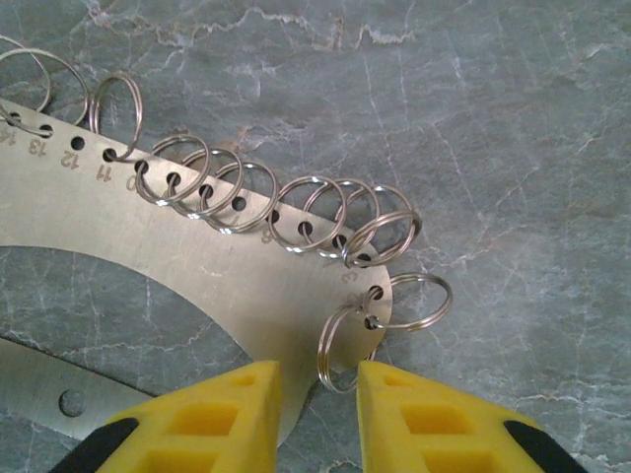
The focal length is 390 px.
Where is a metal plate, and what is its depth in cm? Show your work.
Location: (35, 378)
Opposite edges: (52, 429), (76, 366)
Size in pixels = sqrt((76 - 52)^2 + (429 - 366)^2) = 67 px
Actual size: about 1.9 cm
Distance from the camera = focal length * actual size / size in pixels = 390 * 1.9 / 67 = 11.1 cm
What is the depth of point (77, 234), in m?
0.111
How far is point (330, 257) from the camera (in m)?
0.110
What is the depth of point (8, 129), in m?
0.113
